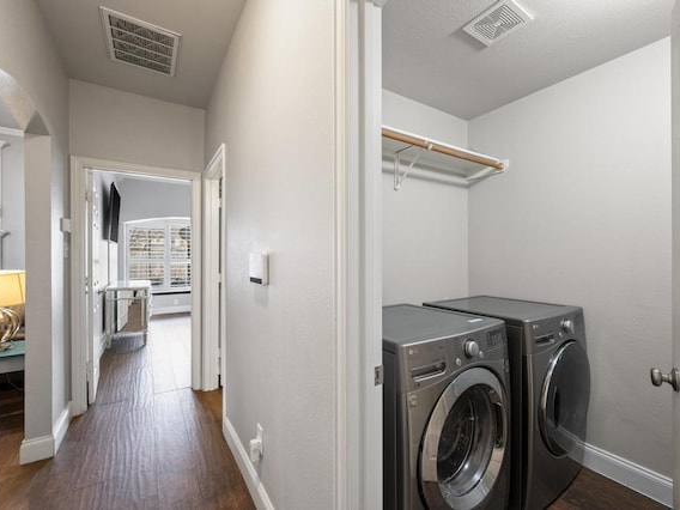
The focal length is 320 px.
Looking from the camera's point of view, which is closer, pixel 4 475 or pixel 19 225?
pixel 4 475

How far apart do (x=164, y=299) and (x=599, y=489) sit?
24.2ft

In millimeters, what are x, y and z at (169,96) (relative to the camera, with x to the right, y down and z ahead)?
(-1406, -1315, 2767)

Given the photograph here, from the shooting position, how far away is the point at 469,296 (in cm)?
255

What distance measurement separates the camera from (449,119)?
8.30ft

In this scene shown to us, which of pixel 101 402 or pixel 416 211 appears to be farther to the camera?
pixel 101 402

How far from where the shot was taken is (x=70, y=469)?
6.29 ft

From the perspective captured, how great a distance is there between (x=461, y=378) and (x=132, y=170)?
2.91m

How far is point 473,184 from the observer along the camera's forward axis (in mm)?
2553

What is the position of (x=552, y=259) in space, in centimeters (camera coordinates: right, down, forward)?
(140, 3, 207)

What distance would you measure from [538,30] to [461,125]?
1.01m

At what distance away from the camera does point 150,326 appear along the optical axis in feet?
19.0

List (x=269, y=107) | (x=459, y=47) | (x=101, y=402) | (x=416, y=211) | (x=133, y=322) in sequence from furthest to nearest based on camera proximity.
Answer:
(x=133, y=322)
(x=101, y=402)
(x=416, y=211)
(x=459, y=47)
(x=269, y=107)

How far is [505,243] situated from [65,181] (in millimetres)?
3212

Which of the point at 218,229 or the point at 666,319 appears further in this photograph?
the point at 218,229

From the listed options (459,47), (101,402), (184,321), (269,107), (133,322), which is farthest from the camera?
(184,321)

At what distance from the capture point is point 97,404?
8.98ft

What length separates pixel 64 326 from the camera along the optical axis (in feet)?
7.73

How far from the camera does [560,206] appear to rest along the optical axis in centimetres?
203

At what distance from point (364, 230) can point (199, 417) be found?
236 centimetres

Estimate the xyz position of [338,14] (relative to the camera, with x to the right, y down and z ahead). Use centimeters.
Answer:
(0, -66, 89)

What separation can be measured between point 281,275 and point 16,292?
2.15m

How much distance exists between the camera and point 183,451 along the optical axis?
2071 mm
